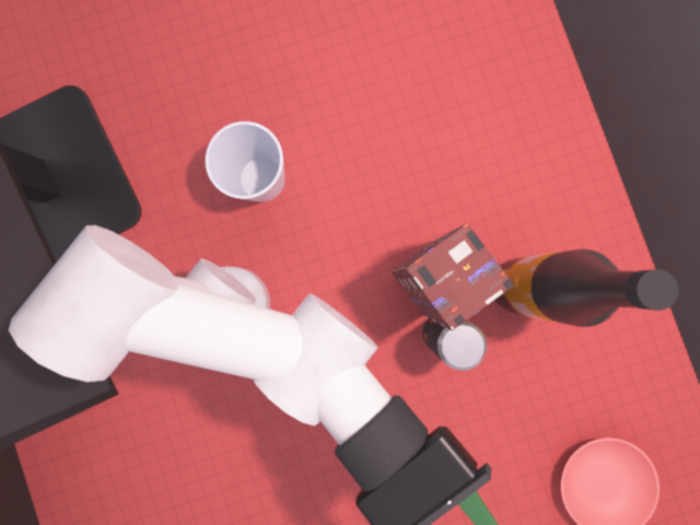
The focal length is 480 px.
Input: Check whether the distance from the camera to the bottle @ [582, 288] is below 0.3 m.
Output: no
Input: Guess how far the can @ [456, 345] is from the lens. Report lengths in m.
Output: approximately 0.514 m
Input: Tell me the distance between the can @ [456, 345] and the bottle @ [582, 288]. Report lengths in m.
Output: approximately 0.145 m
Input: Determine the distance from the bowl @ [609, 483] to the point at [345, 264]. Report lengths in m.
Output: approximately 0.457 m
Input: From the camera, how far is the bowl @ [609, 483], in m?
Output: approximately 0.632 m
Input: Find the distance between the point at [605, 288] and the camera. Report lengths in m.
Output: approximately 0.393 m
Input: How far away does the point at [411, 307] sit from the point where this was shot, in m?
Output: approximately 0.650 m
